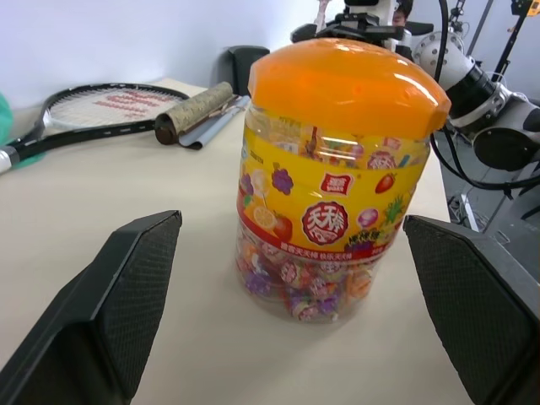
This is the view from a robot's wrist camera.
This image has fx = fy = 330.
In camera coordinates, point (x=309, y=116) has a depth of 15 cm.
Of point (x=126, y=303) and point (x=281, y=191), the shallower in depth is point (x=126, y=303).
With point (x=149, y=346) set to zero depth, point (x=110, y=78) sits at 58 cm.
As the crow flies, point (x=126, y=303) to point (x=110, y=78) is 71 cm.
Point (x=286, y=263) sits 20 cm from the camera.
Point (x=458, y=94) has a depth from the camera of 35 cm.
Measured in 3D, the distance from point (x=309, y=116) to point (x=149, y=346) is 12 cm.
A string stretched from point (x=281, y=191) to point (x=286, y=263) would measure 5 cm.
